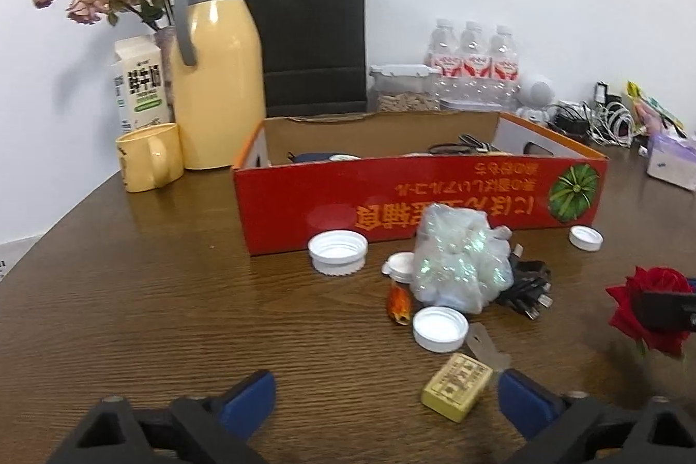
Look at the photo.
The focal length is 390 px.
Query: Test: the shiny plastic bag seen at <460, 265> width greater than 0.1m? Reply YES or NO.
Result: NO.
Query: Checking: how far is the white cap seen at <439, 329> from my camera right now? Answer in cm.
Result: About 20.6cm.
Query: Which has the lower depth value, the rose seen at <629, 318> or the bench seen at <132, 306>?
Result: The rose.
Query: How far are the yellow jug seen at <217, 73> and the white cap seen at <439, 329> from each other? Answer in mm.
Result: About 456mm.
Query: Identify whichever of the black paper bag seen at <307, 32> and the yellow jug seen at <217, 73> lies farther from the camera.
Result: The black paper bag.
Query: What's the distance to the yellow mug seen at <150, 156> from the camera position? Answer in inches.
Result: About 16.2in.
